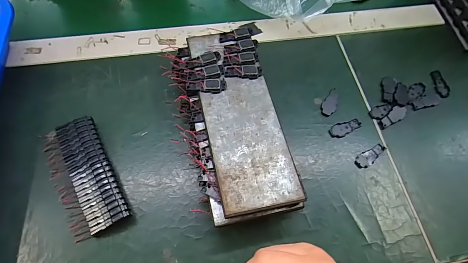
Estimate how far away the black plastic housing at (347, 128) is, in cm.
32.6
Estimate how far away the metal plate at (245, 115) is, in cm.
27.5
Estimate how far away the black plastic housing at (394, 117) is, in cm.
33.4
